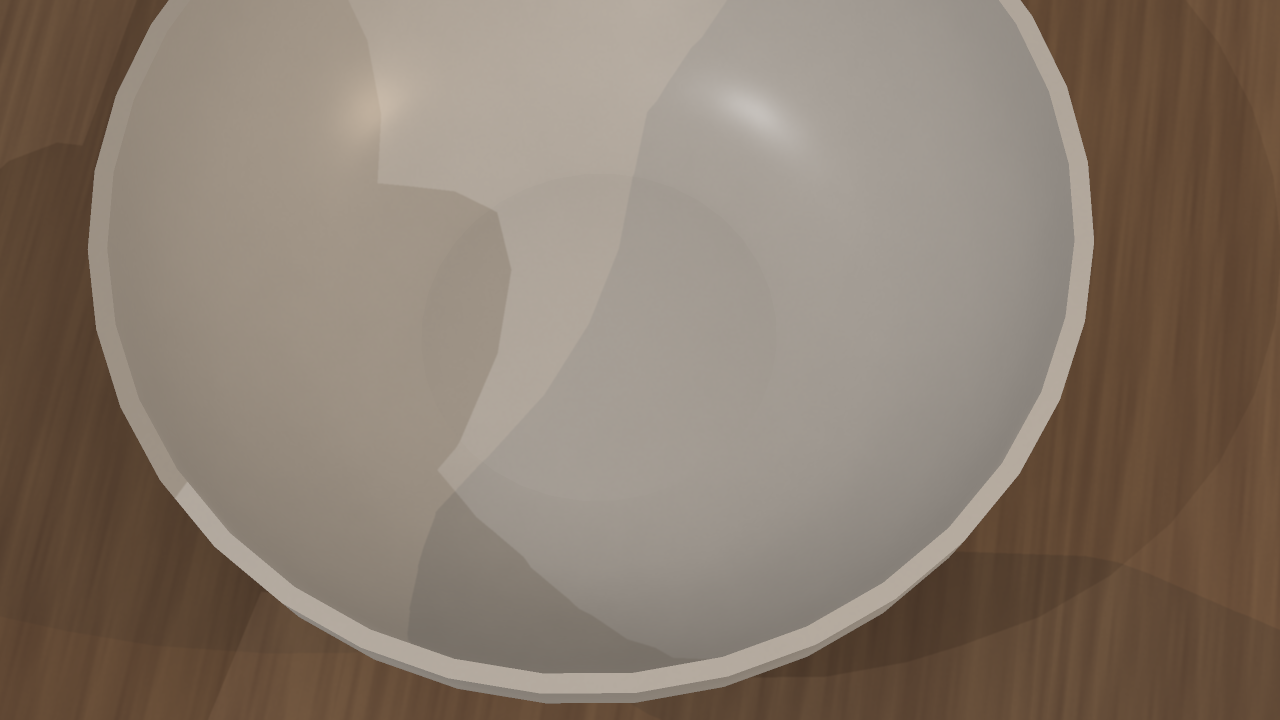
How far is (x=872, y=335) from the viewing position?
0.435 metres

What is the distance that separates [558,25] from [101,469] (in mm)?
111

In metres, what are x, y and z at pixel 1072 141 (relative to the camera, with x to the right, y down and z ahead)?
(0.068, -0.034, 0.397)

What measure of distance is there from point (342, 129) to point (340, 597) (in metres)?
0.091

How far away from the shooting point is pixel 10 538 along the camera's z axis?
0.432 metres

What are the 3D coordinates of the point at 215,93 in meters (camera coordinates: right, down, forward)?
(-0.071, -0.044, 0.424)

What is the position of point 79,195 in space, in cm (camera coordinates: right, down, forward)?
(-10.1, -3.0, 45.6)

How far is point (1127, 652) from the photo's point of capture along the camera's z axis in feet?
1.384

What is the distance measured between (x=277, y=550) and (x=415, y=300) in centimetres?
6.4

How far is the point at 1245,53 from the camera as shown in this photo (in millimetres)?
464

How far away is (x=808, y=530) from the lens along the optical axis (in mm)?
417

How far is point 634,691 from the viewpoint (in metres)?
0.364

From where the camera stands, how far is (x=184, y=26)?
410mm

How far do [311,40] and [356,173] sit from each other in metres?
0.025

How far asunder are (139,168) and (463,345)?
0.066 meters

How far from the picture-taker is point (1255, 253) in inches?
17.68

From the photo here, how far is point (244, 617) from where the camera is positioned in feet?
1.397

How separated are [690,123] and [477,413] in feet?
0.216

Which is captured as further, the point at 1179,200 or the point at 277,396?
the point at 1179,200

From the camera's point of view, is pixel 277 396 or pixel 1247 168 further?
pixel 1247 168
